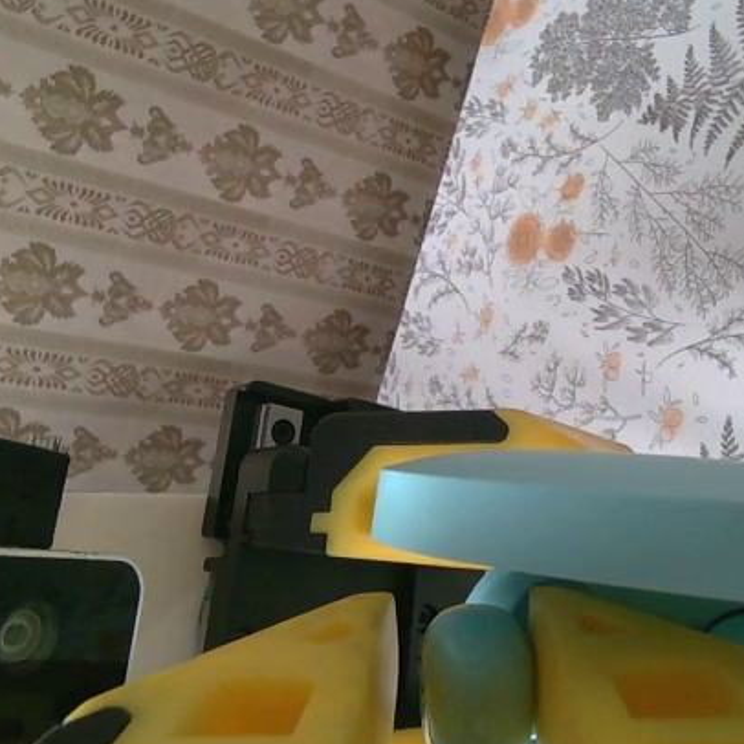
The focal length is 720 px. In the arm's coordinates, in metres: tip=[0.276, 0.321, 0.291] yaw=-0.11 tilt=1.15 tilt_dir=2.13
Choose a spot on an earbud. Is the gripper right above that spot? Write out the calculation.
Earbud: at (479, 691)
Where the gripper would land: (465, 623)
Gap right in the picture ≈ 0.012 m
Gap up in the picture ≈ -0.007 m
Picture right, in the arm's axes = (cos(yaw), sin(yaw)) = (cos(-0.11), sin(-0.11)) = (0.994, -0.110)
Picture up, in the arm's axes = (-sin(yaw), cos(yaw)) = (0.110, 0.994)
Move = gap right · picture right + gap up · picture up = 0.012 · (0.994, -0.110) + (-0.007) · (0.110, 0.994) = (0.011, -0.008) m
New position = tip + move = (0.276, 0.321) + (0.011, -0.008) = (0.287, 0.313) m
Distance to move = √(0.011² + (-0.008)²) = 0.014 m
Lined up (within 0.02 m)? 0.014 < 0.02, so yes
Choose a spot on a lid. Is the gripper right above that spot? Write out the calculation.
Lid: at (653, 526)
Where the gripper would land: (465, 623)
Gap right in the picture ≈ 0.041 m
Gap up in the picture ≈ 0.008 m
Picture right, in the arm's axes = (cos(yaw), sin(yaw)) = (cos(-0.11), sin(-0.11)) = (0.994, -0.110)
Picture up, in the arm's axes = (-sin(yaw), cos(yaw)) = (0.110, 0.994)
Move = gap right · picture right + gap up · picture up = 0.041 · (0.994, -0.110) + 0.008 · (0.110, 0.994) = (0.042, 0.003) m
New position = tip + move = (0.276, 0.321) + (0.042, 0.003) = (0.318, 0.324) m
Distance to move = √(0.042² + 0.003²) = 0.042 m
Lined up (within 0.02 m)? 0.042 ≥ 0.02, so no
